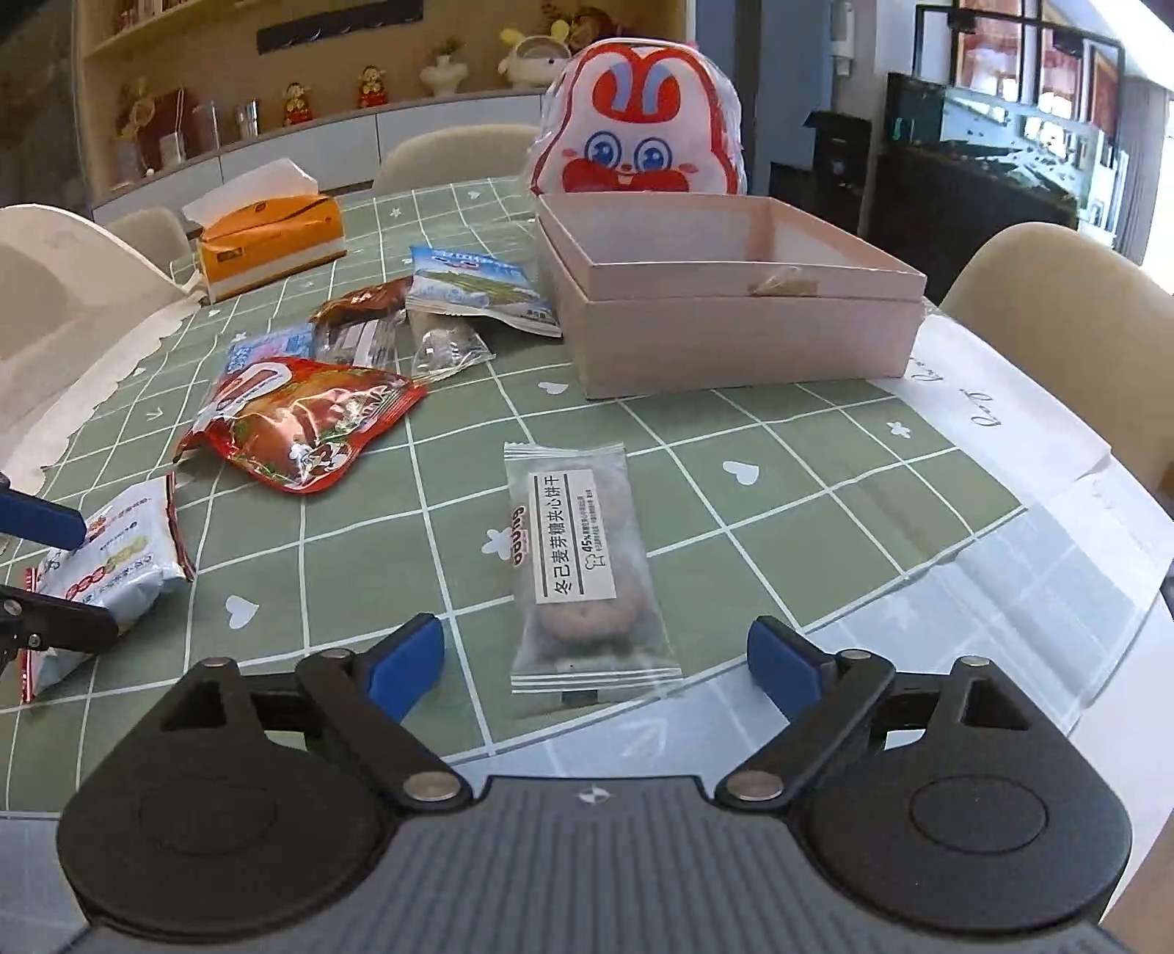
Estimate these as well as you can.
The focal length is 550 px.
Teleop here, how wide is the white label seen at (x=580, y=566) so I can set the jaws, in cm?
2.6 centimeters
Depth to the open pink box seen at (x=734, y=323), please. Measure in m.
0.249 meters
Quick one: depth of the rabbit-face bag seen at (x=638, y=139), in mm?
431 millimeters
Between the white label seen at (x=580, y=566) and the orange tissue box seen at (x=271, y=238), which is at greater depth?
The orange tissue box
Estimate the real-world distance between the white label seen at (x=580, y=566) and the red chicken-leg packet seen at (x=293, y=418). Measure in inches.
6.1 inches
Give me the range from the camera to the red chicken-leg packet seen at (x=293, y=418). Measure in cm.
22.5 centimeters
